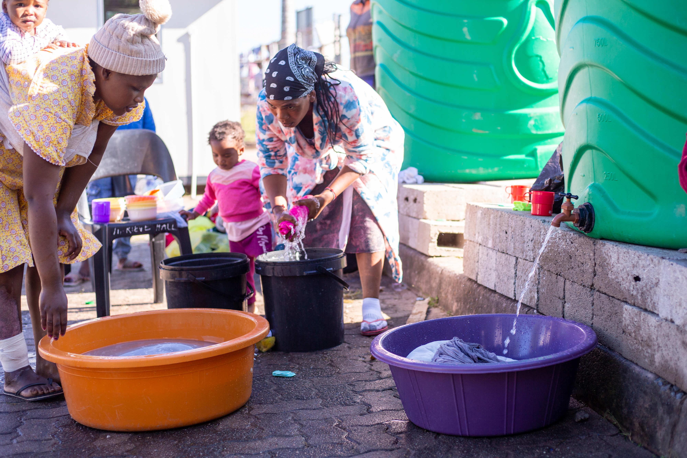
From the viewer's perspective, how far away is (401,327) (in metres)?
2.43

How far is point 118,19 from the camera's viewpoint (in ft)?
7.06

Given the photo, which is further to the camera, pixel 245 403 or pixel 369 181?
pixel 369 181

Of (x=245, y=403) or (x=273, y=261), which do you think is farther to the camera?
(x=273, y=261)

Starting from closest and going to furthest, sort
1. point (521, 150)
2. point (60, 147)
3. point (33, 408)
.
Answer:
point (60, 147) → point (33, 408) → point (521, 150)

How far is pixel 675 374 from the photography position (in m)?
1.87

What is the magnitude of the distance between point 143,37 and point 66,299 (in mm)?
991

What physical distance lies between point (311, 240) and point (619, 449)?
214 cm

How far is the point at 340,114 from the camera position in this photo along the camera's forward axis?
3.14m

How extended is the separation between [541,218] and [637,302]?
747 millimetres

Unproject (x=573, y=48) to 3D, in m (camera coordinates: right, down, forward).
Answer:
(0.94, -0.74, 2.43)

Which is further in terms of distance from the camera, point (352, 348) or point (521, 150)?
point (521, 150)

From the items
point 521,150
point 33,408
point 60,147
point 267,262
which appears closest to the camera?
point 60,147

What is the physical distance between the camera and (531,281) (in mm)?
2770

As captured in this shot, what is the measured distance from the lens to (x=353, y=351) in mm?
3201

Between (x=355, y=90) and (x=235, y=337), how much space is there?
4.73 ft

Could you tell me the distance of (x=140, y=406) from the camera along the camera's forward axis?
2195mm

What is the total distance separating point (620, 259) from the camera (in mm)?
2139

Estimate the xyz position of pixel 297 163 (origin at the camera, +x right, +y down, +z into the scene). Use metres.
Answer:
(-0.27, -0.39, 3.52)

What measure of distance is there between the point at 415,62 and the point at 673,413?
3.45m

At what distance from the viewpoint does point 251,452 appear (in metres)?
2.07

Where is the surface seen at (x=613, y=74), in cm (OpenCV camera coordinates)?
(99, -57, 217)

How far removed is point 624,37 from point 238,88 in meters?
7.47
